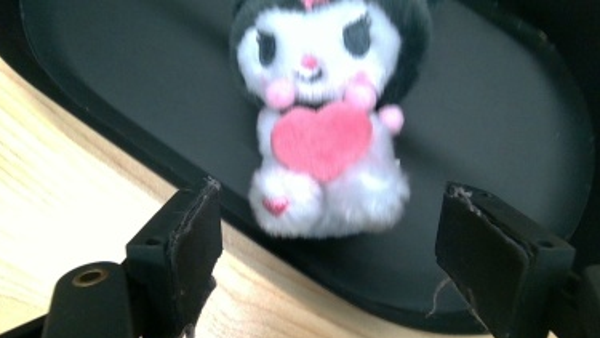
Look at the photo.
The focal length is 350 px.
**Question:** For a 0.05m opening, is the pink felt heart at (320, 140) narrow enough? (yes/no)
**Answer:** yes

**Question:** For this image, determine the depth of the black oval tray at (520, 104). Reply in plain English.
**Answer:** 0.159m from the camera.

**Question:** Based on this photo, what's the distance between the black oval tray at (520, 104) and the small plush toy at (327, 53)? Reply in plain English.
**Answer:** That's roughly 0.104m.

